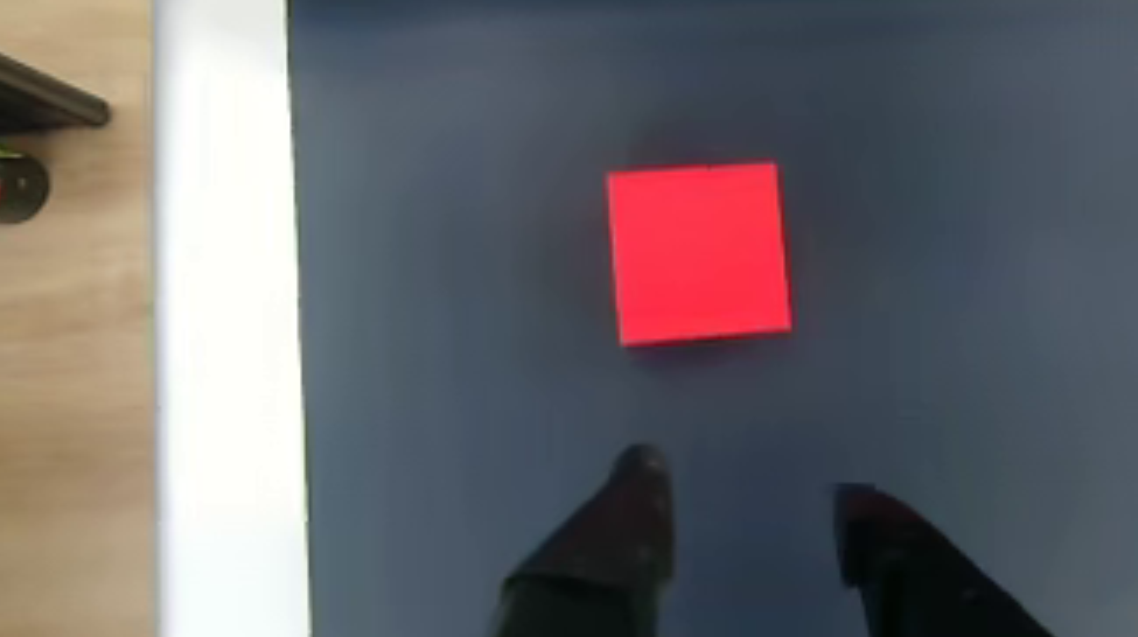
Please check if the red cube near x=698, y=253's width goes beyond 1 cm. yep
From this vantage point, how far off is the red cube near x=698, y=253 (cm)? approx. 15 cm
